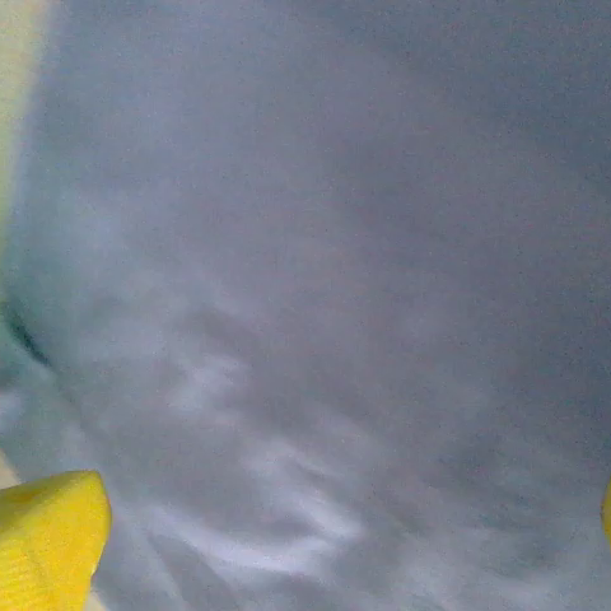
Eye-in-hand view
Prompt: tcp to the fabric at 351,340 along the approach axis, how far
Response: 8.8 cm

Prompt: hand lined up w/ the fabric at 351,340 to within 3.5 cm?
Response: yes

